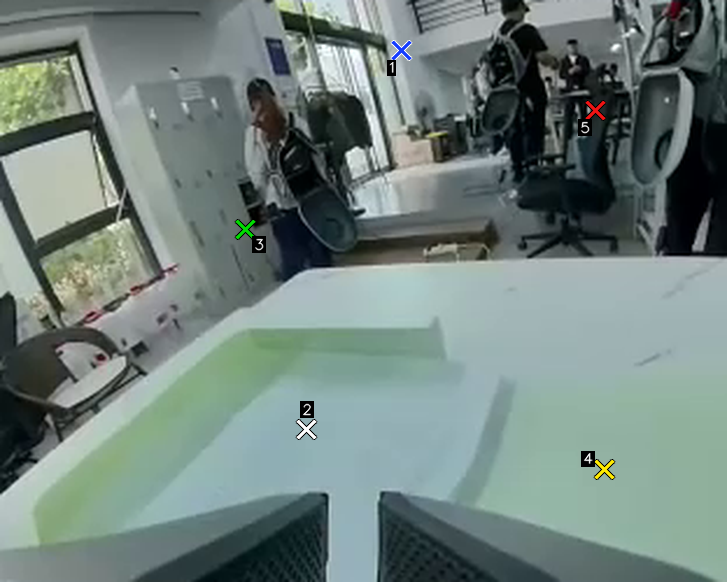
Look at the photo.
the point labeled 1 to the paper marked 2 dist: 6.68 metres
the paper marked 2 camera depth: 0.25 metres
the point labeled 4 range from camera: 0.16 metres
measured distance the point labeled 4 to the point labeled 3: 3.03 metres
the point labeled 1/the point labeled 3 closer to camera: the point labeled 3
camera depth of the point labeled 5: 1.68 metres
